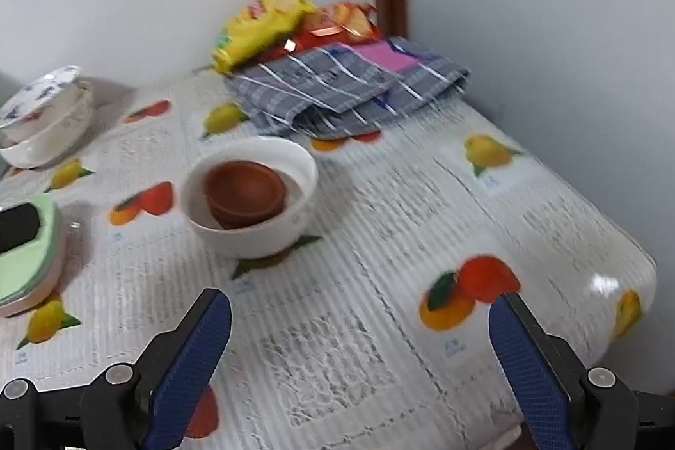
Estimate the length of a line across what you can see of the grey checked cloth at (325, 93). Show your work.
True span ~ 27.6 cm
Opposite edges: (243, 110), (460, 67)
Apparent span = sqrt((460 - 243)**2 + (110 - 67)**2) = 221 px
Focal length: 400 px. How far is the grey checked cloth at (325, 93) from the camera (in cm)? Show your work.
Distance from the camera = focal length * true span / apparent span = 400 * 27.6 / 221 = 50.0 cm
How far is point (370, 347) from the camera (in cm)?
26.5
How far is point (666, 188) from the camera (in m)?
0.352
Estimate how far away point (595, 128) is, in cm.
43.4
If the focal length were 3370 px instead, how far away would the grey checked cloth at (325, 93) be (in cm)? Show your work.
Distance from the camera = focal length * true span / apparent span = 3370 * 27.6 / 221 = 420.9 cm
